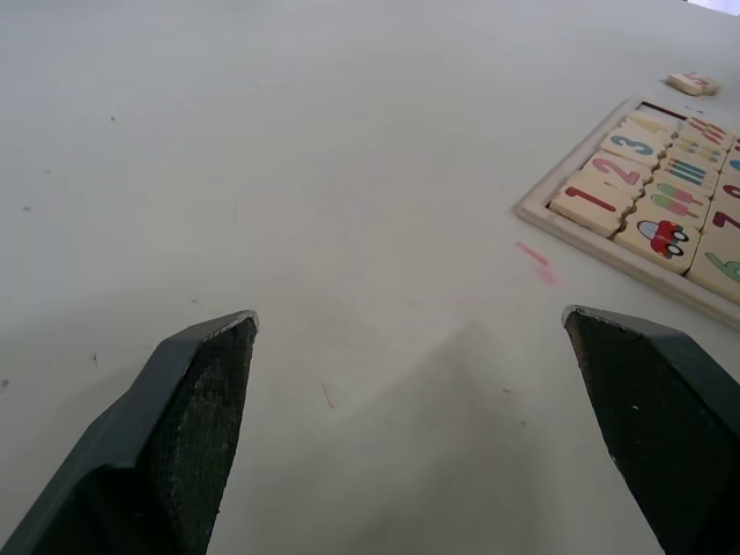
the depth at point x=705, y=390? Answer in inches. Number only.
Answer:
2.4
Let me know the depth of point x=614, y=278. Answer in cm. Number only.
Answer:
16.3
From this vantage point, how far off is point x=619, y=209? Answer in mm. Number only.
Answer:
189
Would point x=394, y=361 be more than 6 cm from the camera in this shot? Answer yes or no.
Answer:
yes
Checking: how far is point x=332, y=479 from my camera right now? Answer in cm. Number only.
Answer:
9.8
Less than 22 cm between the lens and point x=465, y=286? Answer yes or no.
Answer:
yes
